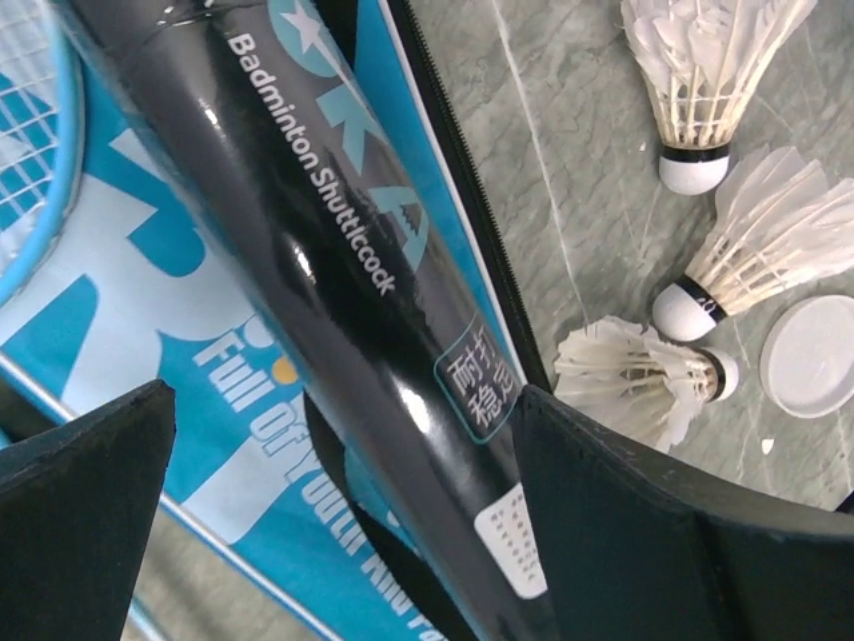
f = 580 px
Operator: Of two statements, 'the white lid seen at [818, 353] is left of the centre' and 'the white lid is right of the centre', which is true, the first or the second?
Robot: The second.
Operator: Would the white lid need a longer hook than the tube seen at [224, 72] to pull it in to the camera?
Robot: Yes.
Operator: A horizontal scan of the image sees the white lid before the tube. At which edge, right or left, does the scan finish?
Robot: Left.
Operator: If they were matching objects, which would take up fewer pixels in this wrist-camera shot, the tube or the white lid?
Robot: The white lid.
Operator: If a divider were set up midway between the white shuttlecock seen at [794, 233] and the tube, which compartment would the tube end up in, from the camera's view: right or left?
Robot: Left.
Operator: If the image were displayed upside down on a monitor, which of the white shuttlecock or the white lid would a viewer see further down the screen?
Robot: The white shuttlecock.
